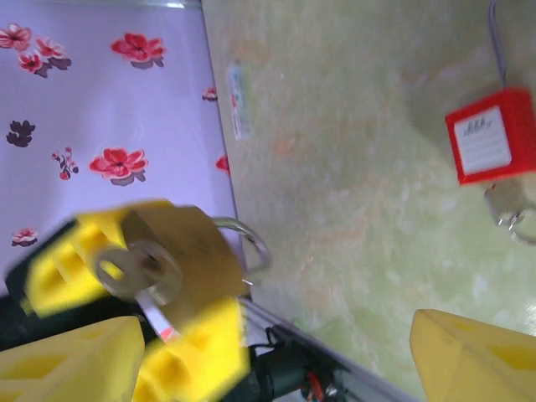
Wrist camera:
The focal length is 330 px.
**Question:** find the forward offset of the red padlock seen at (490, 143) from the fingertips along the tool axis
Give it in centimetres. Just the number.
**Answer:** 10.4

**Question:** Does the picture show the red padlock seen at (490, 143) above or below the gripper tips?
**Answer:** Above

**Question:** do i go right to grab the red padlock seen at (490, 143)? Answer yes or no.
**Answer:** Yes

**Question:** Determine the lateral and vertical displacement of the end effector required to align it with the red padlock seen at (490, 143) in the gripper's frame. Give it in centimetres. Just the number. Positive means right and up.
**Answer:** (11.8, 2.7)

